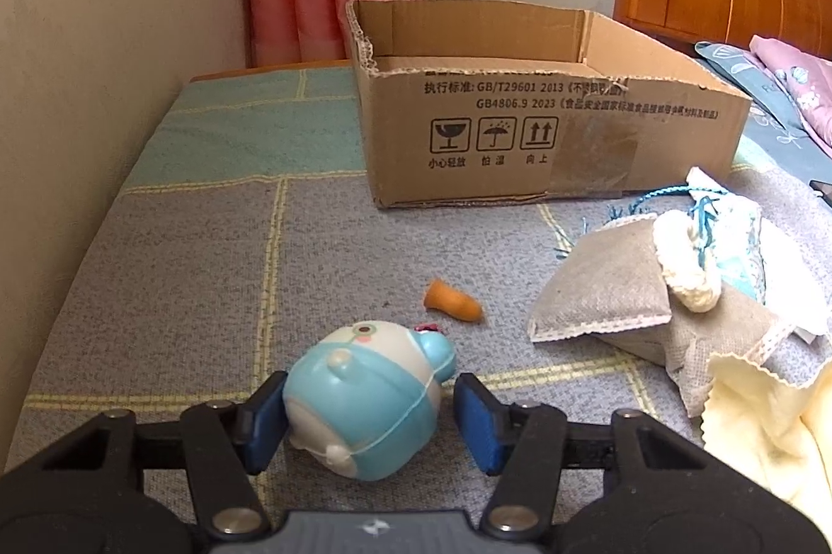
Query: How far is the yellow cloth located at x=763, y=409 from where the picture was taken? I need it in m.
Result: 0.118 m
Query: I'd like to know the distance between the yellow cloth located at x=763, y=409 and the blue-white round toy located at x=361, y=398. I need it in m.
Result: 0.141 m
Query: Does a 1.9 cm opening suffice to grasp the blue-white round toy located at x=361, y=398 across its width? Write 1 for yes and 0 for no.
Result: 0
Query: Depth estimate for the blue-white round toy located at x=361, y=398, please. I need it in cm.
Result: 10.9 cm
